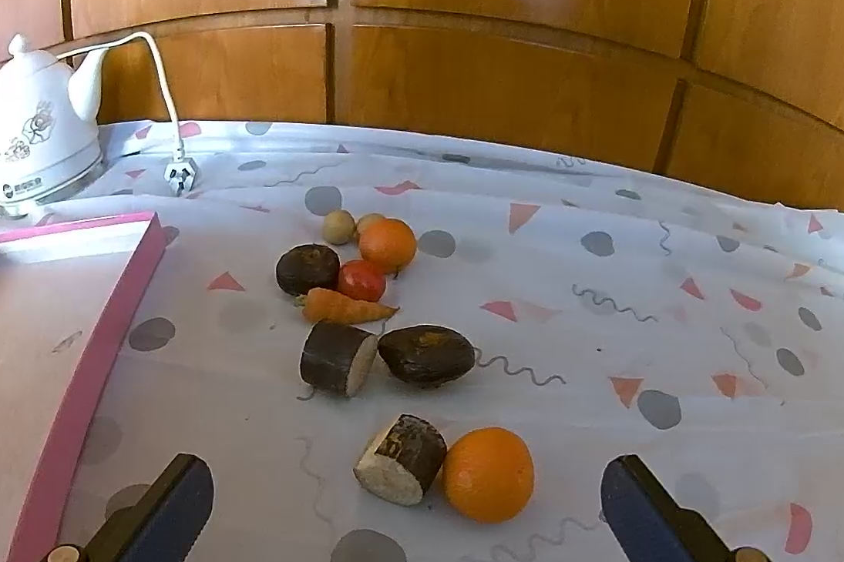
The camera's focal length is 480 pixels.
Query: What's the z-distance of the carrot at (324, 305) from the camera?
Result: 27.6 centimetres
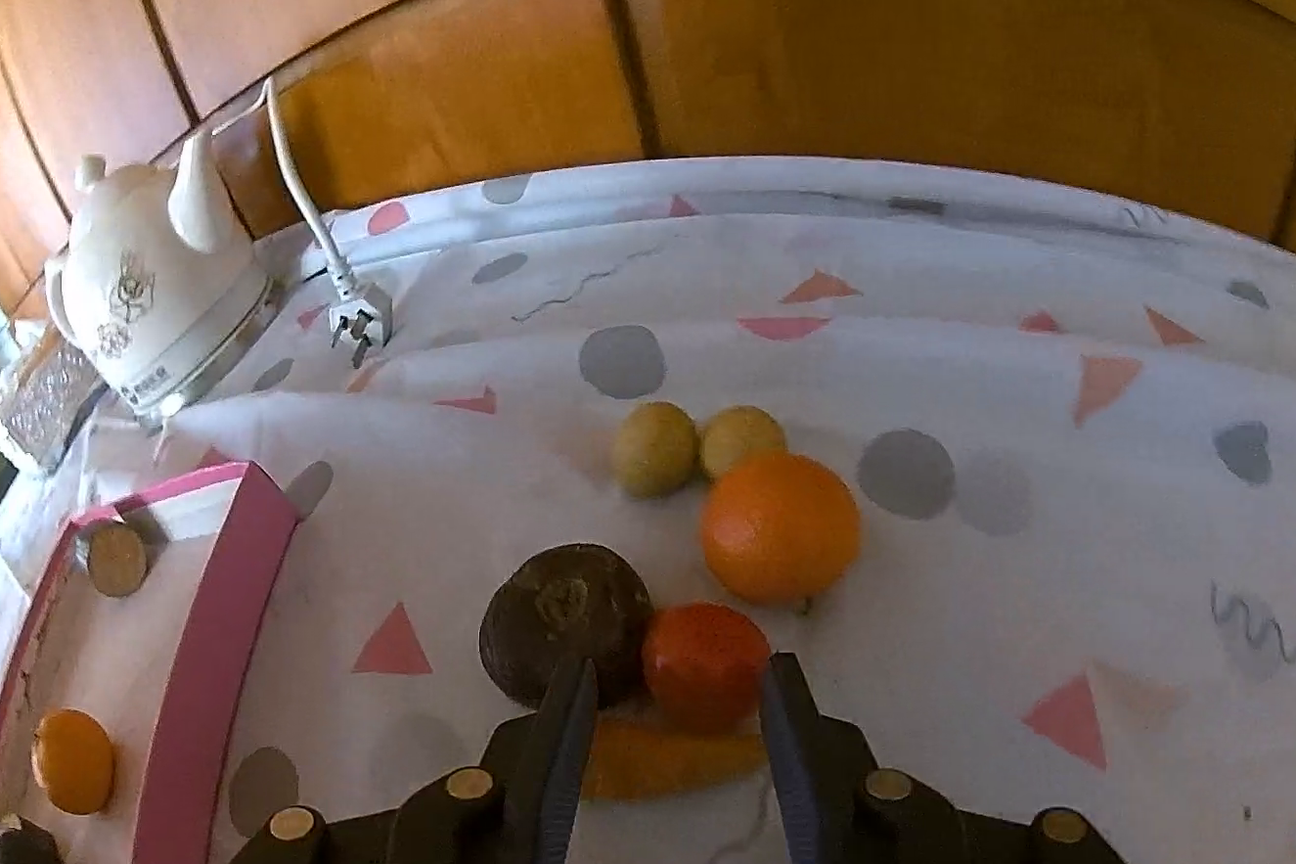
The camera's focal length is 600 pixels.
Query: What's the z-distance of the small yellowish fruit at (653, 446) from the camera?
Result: 17.3 centimetres
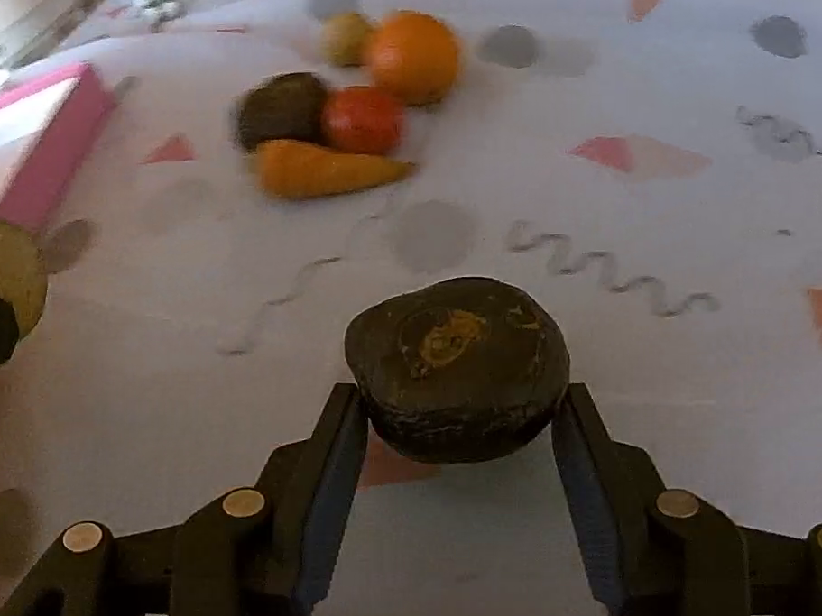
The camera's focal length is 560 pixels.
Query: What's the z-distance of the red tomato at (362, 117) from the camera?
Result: 19.7 centimetres
